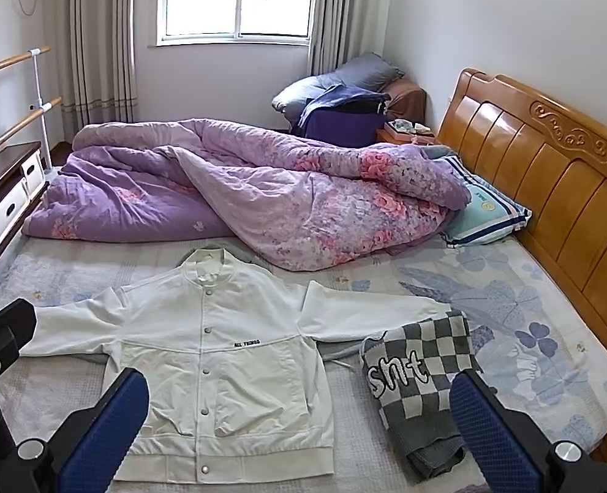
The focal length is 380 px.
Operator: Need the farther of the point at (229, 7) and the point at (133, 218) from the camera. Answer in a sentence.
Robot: Depth comparison of the point at (229, 7) and the point at (133, 218): the farther is the point at (229, 7).
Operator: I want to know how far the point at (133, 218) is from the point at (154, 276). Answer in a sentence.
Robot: Going straight from the point at (133, 218) to the point at (154, 276) covers 256 millimetres.
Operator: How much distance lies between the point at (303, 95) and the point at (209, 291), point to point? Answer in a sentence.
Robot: distance from the point at (303, 95) to the point at (209, 291) is roughly 2083 millimetres
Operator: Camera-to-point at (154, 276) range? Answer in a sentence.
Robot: The distance between the lens and the point at (154, 276) is 1010 millimetres.
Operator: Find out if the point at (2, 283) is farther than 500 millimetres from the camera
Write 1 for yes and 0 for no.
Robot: 1
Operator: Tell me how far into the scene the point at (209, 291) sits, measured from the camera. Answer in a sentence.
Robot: The camera depth at the point at (209, 291) is 951 millimetres.
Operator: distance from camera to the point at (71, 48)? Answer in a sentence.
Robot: Along the camera's viewing axis, the point at (71, 48) is 2441 millimetres out.
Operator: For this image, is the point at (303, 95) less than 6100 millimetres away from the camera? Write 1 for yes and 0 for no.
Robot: 1
